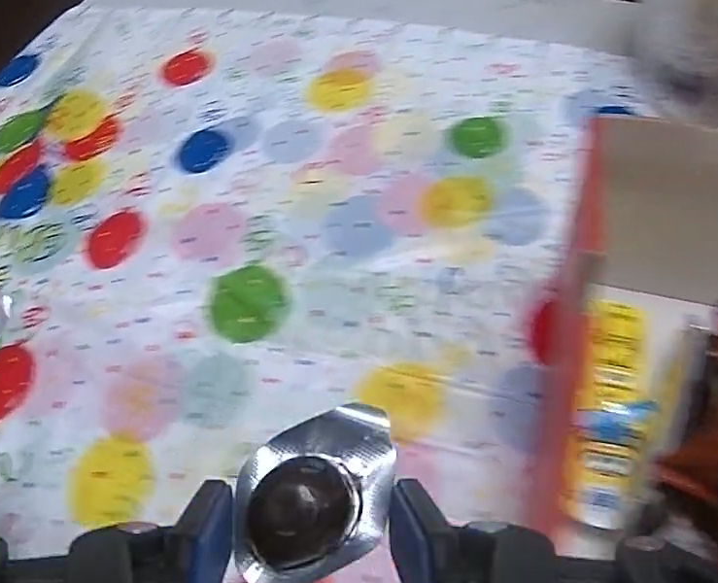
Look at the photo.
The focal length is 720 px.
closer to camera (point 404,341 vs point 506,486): point 506,486
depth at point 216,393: 0.345 metres
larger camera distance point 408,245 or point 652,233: point 408,245
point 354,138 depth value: 0.466 metres
